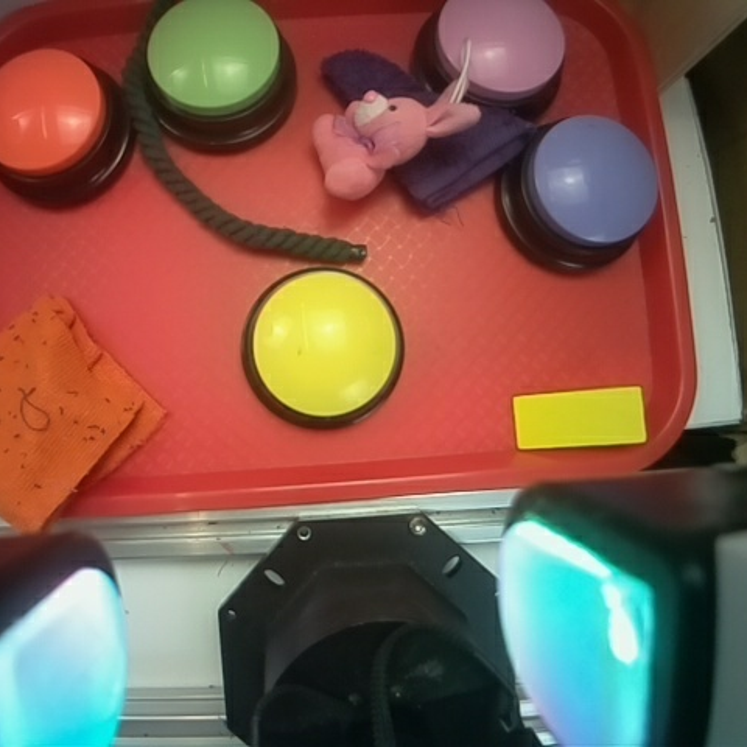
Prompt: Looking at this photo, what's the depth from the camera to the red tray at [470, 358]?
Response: 28.7 centimetres

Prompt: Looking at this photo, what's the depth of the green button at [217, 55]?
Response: 25.8 centimetres

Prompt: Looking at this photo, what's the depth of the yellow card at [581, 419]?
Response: 27.8 centimetres

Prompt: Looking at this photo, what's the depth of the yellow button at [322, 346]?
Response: 25.3 centimetres

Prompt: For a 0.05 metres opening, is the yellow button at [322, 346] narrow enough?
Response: No

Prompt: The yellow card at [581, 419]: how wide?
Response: 3.1 centimetres

